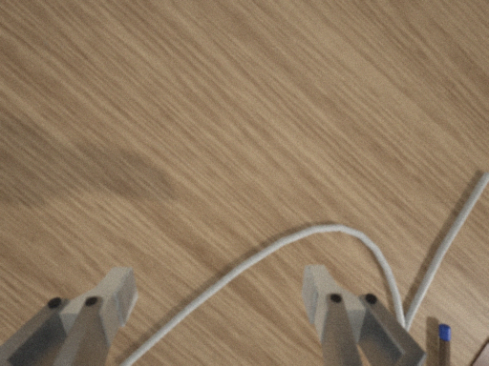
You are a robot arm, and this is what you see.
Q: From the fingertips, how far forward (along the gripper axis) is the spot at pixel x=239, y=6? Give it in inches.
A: 5.5 in
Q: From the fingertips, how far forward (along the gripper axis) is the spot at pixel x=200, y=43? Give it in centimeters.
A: 12.6 cm
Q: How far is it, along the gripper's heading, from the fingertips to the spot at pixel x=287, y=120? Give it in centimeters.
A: 10.6 cm
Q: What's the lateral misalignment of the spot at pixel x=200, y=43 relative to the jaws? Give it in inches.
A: left: 0.8 in
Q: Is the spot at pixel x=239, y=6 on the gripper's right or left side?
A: right
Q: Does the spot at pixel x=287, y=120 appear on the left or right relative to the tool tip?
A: right
